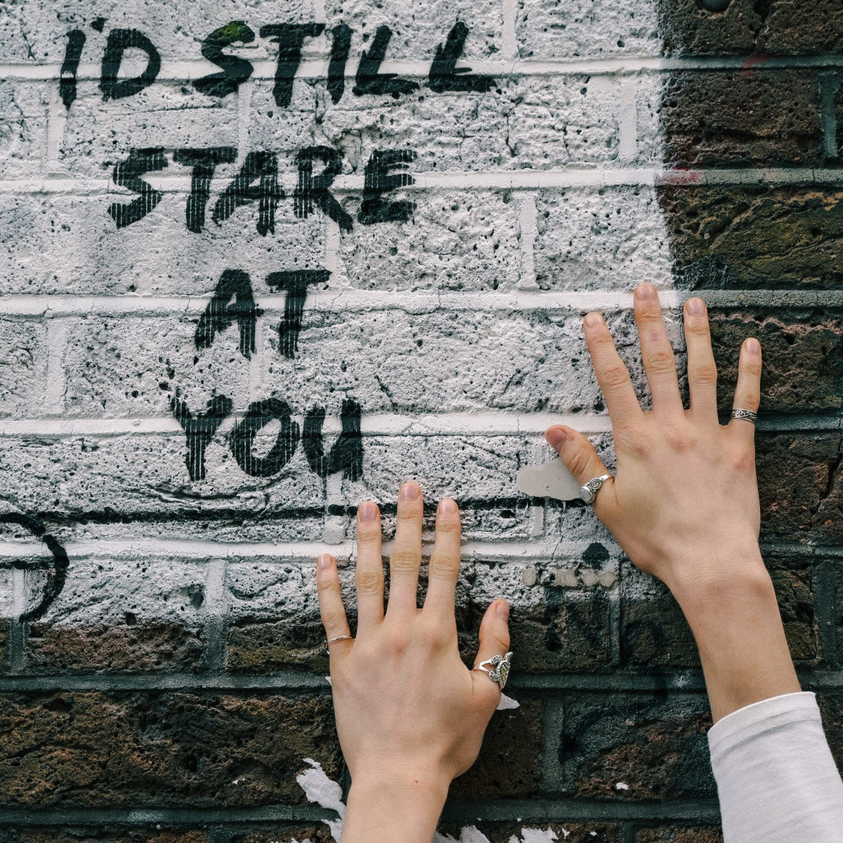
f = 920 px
> Distance, the white painted brick located at (x=438, y=244) to the red brick located at (x=741, y=119)? Answer in inches. Format: JSON
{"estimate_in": 7.5}
> Depth of the dark brick located at (x=114, y=648) from the viewer? Answer in inches. Format: JSON
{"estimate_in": 21.3}
> What is the depth value of the point at (x=502, y=448)? Answer in inches. Format: JSON
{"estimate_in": 21.2}
> So how far away from us is the white painted brick located at (x=438, y=244) in this picture? Answer in inches. Format: JSON
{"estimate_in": 21.3}
> Could you estimate how far the point at (x=696, y=702) is from the camera? Answer in inches. Format: JSON
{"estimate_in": 20.9}
> need distance the point at (x=584, y=315) to the dark brick located at (x=114, y=648)
Answer in inches. Format: JSON
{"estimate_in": 13.3}
> the camera and the red brick located at (x=741, y=119) less than 10 inches apart? Format: JSON
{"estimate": false}
> For this image, determine the depth of the point at (x=584, y=315). Answer in inches. Format: JSON
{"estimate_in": 21.3}
